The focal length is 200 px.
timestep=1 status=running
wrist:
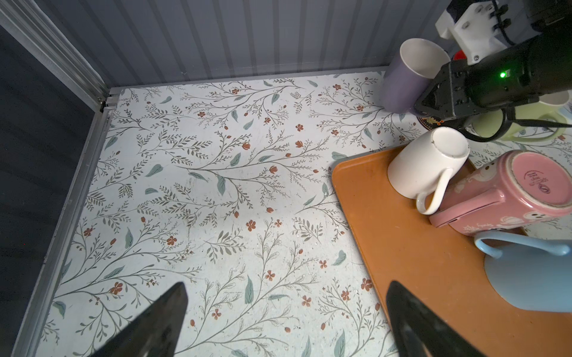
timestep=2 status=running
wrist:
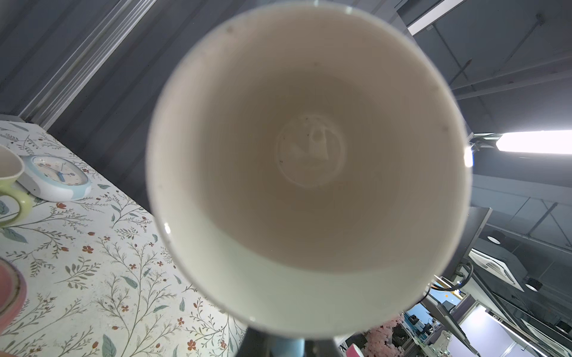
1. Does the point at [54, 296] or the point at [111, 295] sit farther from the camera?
Comparing the point at [111, 295] and the point at [54, 296], the more distant object is the point at [111, 295].
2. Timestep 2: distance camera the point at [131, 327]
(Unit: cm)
The point at [131, 327] sits 32.2 centimeters from the camera.
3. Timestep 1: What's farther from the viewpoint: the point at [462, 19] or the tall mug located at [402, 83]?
Ranking the point at [462, 19] and the tall mug located at [402, 83] by depth, the farther comes out as the tall mug located at [402, 83].
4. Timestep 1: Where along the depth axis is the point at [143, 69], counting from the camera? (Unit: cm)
From the lens, the point at [143, 69] is about 46.7 centimeters away.
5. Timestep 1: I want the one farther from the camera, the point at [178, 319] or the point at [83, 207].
When the point at [178, 319] and the point at [83, 207] are compared by camera distance, the farther is the point at [83, 207].
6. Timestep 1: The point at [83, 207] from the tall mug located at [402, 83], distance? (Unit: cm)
A straight line from the point at [83, 207] to the tall mug located at [402, 83] would be 57.7 centimeters long.
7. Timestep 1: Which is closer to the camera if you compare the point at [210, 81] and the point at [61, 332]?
Checking the point at [210, 81] against the point at [61, 332], the one with less depth is the point at [61, 332].
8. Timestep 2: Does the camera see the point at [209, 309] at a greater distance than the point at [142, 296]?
Yes.
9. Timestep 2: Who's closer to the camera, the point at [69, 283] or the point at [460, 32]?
Out of the point at [69, 283] and the point at [460, 32], closest to the camera is the point at [69, 283].
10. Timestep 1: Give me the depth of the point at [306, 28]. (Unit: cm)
The point at [306, 28] lies at roughly 43.7 centimeters from the camera.
